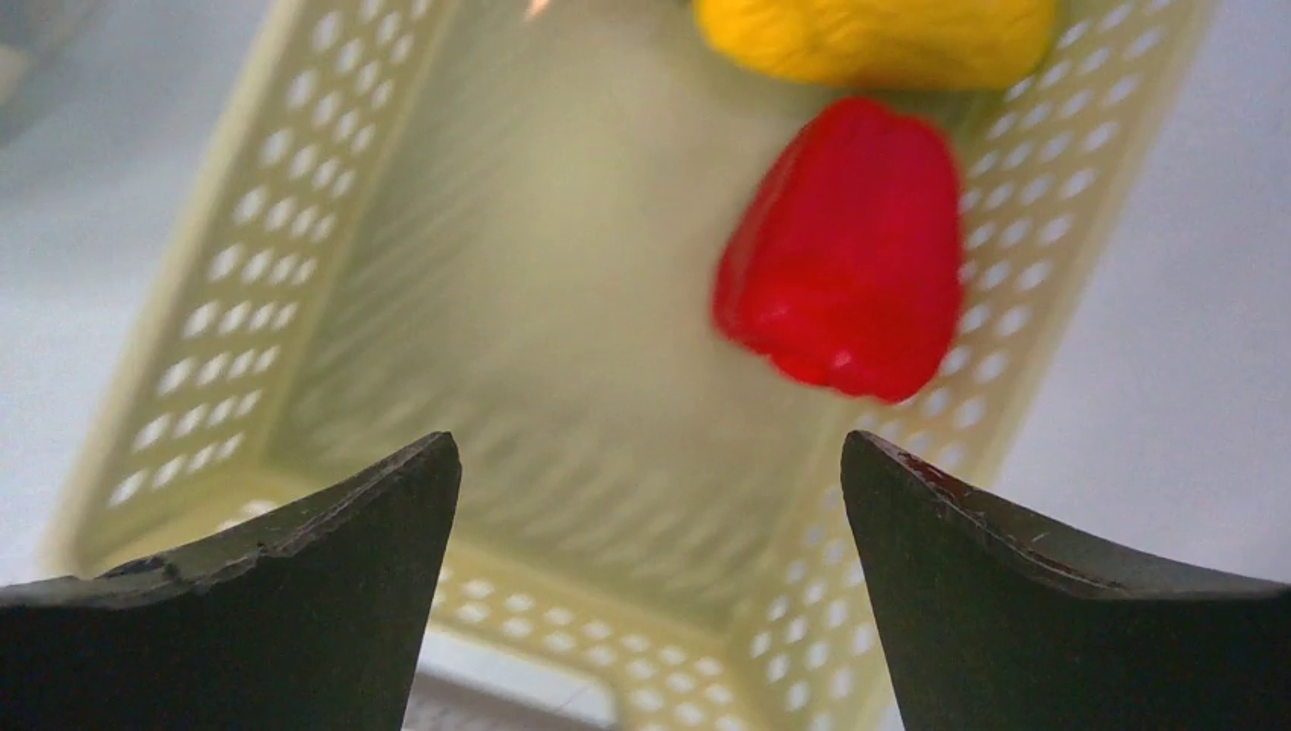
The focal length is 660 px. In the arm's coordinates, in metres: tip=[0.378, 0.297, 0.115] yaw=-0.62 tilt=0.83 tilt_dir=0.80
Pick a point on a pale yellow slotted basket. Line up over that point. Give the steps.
Pale yellow slotted basket: pixel (183, 320)
Spot straight below the gripper: (609, 398)
Gap right in the image ~ -0.106 m
Gap up in the image ~ 0.028 m
Image right, in the arm's axes = (cos(yaw), sin(yaw)) = (cos(-0.62), sin(-0.62)) = (0.814, -0.581)
Image up, in the arm's axes = (-sin(yaw), cos(yaw)) = (0.581, 0.814)
Move = gap right * image right + gap up * image up = -0.106 * (0.814, -0.581) + 0.028 * (0.581, 0.814) = (-0.070, 0.084) m
Goal = tip + move = (0.378, 0.297) + (-0.070, 0.084) = (0.308, 0.381) m
Distance to move = sqrt((-0.070)**2 + 0.084**2) = 0.109 m
Already lined up (within 0.02 m)? 0.109 >= 0.02, so no
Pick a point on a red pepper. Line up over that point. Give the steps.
Red pepper: pixel (845, 252)
Spot straight below the gripper: (609, 398)
Gap right in the image ~ 0.061 m
Gap up in the image ~ 0.047 m
Image right, in the arm's axes = (cos(yaw), sin(yaw)) = (cos(-0.62), sin(-0.62)) = (0.814, -0.581)
Image up, in the arm's axes = (-sin(yaw), cos(yaw)) = (0.581, 0.814)
Move = gap right * image right + gap up * image up = 0.061 * (0.814, -0.581) + 0.047 * (0.581, 0.814) = (0.077, 0.003) m
Goal = tip + move = (0.378, 0.297) + (0.077, 0.003) = (0.455, 0.300) m
Distance to move = sqrt(0.077**2 + 0.003**2) = 0.077 m
Already lined up (within 0.02 m)? 0.077 >= 0.02, so no
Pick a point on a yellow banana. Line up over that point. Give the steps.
Yellow banana: pixel (876, 38)
Spot straight below the gripper: (609, 398)
Gap right in the image ~ 0.080 m
Gap up in the image ~ 0.116 m
Image right, in the arm's axes = (cos(yaw), sin(yaw)) = (cos(-0.62), sin(-0.62)) = (0.814, -0.581)
Image up, in the arm's axes = (-sin(yaw), cos(yaw)) = (0.581, 0.814)
Move = gap right * image right + gap up * image up = 0.080 * (0.814, -0.581) + 0.116 * (0.581, 0.814) = (0.133, 0.048) m
Goal = tip + move = (0.378, 0.297) + (0.133, 0.048) = (0.511, 0.345) m
Distance to move = sqrt(0.133**2 + 0.048**2) = 0.141 m
Already lined up (within 0.02 m)? 0.141 >= 0.02, so no
